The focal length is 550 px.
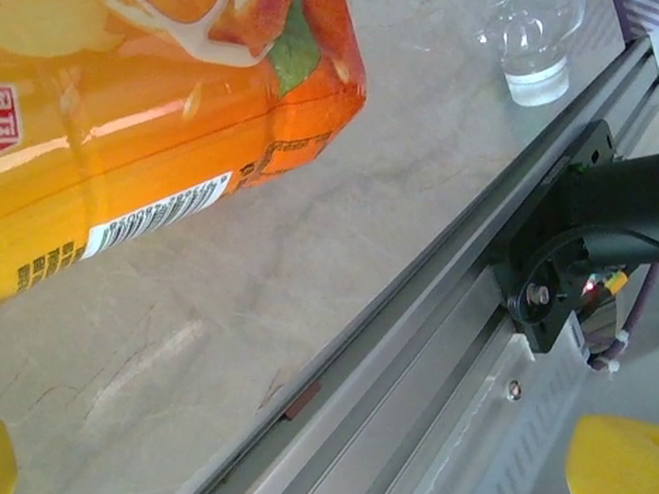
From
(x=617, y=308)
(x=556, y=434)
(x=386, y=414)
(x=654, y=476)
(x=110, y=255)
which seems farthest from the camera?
(x=617, y=308)

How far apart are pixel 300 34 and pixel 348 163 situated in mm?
101

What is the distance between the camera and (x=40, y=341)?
0.129 metres

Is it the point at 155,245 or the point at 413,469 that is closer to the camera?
the point at 155,245

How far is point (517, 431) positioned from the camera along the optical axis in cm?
29.2

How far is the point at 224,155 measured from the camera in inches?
4.31

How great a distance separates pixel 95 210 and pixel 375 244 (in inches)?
5.81

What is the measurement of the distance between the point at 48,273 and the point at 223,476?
3.76 inches

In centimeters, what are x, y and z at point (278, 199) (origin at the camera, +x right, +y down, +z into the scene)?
(-1.8, -1.7, 19.0)

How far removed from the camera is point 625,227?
31.2 cm

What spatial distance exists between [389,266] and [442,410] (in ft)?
0.235

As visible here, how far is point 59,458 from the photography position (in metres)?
0.130

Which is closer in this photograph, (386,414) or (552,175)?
(386,414)

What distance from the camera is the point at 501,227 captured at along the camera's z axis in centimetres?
30.7

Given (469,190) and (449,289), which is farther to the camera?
(469,190)

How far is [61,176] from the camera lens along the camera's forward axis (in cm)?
8.2

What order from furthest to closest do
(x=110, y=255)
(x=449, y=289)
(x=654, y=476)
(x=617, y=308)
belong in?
(x=617, y=308) > (x=449, y=289) > (x=110, y=255) > (x=654, y=476)

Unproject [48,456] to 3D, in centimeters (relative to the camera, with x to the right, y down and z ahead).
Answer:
(-6.8, 5.1, 12.8)

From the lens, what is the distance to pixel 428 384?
245 mm

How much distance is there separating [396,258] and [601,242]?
6.06 inches

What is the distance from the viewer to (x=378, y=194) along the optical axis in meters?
0.231

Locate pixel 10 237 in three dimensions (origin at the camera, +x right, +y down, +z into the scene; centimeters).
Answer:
(-4.8, -0.1, 7.9)

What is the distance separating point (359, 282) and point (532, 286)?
0.124m
